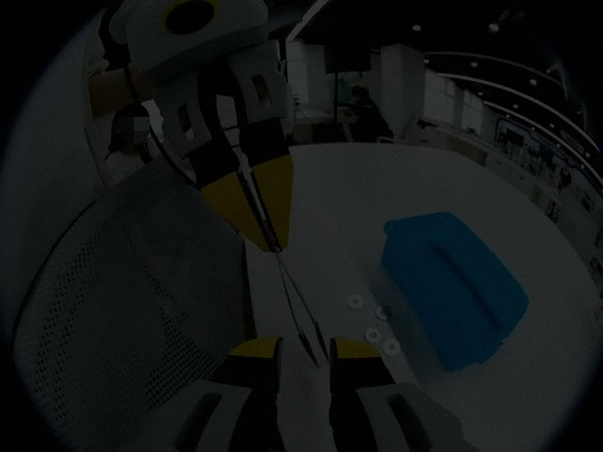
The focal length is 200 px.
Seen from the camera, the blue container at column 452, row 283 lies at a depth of 19cm.
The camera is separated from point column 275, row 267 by 22cm.
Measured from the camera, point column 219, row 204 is 9cm away.
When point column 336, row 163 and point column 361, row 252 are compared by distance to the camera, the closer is point column 361, row 252.
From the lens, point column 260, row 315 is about 18cm away.
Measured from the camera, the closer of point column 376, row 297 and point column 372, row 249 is point column 376, row 297.
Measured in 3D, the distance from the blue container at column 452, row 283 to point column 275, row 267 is 22cm.
